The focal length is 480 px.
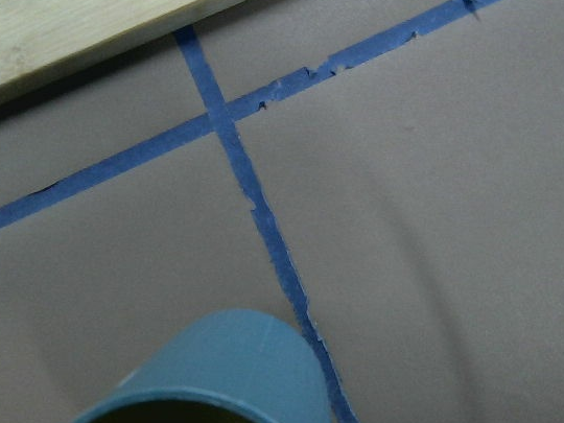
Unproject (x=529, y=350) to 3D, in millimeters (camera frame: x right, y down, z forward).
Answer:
(112, 63, 217)

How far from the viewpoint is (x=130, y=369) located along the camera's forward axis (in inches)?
9.31

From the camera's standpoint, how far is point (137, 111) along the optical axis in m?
0.238

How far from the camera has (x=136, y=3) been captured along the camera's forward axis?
0.732 feet

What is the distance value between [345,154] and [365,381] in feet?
0.351

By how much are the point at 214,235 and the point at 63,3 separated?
129 mm

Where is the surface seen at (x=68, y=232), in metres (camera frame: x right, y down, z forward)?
(-0.106, 0.010, 0.241)

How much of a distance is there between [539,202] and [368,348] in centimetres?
10.3

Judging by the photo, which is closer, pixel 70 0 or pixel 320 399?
pixel 320 399

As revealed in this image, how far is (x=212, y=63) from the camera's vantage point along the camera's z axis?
0.234 metres

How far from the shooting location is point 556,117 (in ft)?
0.713

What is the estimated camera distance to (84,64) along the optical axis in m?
0.235

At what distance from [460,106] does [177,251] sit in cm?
15.0

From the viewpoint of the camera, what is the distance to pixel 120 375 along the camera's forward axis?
23.7 cm

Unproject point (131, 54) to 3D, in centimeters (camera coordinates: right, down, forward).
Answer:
(-7.4, -7.7, 23.9)

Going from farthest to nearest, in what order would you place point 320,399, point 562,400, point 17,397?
point 17,397 → point 562,400 → point 320,399

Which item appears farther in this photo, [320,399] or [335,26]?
[335,26]

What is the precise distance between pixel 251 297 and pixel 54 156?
12.0 centimetres

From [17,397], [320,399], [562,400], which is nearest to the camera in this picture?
[320,399]

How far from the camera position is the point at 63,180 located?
0.241 metres

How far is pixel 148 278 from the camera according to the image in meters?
0.236

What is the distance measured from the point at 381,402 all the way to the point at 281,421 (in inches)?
4.41

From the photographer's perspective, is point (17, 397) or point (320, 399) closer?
point (320, 399)
